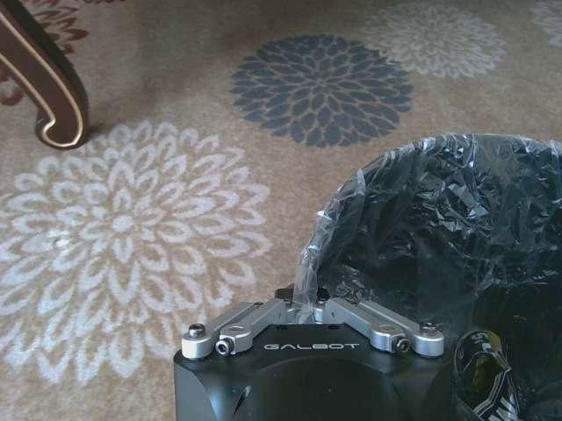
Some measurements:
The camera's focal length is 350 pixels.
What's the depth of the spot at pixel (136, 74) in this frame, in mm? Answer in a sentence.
The distance from the camera to the spot at pixel (136, 74) is 726 mm.
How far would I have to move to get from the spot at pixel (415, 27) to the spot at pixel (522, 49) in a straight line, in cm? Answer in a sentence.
The spot at pixel (522, 49) lies at a distance from the spot at pixel (415, 27) of about 24.6 cm.
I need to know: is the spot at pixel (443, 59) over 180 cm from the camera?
No.
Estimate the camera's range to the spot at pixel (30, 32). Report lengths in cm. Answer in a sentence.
In this image, the depth of the spot at pixel (30, 32) is roughly 46.1 cm.
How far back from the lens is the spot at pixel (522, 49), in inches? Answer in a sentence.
From where the picture was taken, the spot at pixel (522, 49) is about 31.4 in away.
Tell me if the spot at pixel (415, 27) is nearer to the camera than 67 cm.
No.
